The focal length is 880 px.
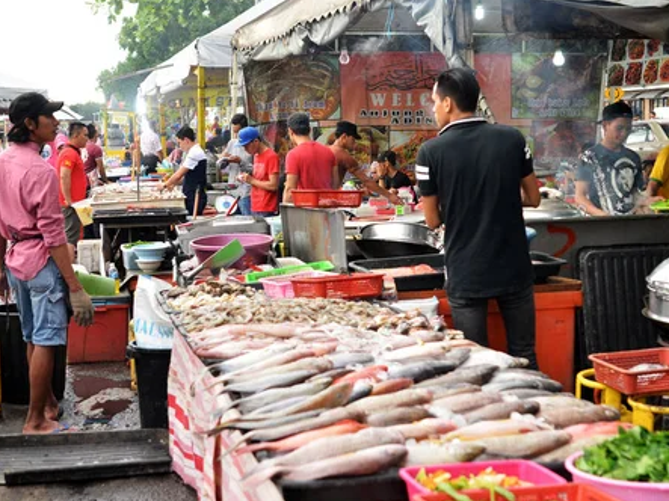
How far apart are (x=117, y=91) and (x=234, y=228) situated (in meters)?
51.1

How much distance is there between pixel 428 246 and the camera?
21.3 ft

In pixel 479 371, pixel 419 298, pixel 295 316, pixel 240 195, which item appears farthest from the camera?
pixel 240 195

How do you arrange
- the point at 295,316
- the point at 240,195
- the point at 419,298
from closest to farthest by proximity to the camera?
the point at 295,316 < the point at 419,298 < the point at 240,195

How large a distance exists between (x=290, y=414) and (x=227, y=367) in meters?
0.74

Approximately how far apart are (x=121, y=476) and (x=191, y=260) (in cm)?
189

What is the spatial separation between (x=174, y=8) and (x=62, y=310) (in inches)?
1210

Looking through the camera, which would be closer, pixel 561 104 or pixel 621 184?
pixel 621 184

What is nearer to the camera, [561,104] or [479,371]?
[479,371]

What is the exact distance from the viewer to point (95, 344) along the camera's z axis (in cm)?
818

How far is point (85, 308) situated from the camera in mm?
5871

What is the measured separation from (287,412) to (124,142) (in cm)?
3570

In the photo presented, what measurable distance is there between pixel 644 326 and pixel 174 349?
348 centimetres

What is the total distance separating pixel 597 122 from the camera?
11383 millimetres

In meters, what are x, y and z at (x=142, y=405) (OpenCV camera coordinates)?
(-1.31, 1.06, 5.96)

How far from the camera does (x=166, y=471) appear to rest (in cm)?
542

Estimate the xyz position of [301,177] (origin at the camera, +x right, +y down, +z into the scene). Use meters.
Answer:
(-0.33, -0.74, 8.78)

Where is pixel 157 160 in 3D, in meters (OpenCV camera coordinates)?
(-4.52, -2.30, 22.32)

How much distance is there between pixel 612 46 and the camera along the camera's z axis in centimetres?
1122

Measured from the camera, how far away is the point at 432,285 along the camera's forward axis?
5.59 meters

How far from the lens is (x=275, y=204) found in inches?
409

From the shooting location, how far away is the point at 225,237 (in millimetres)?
6608
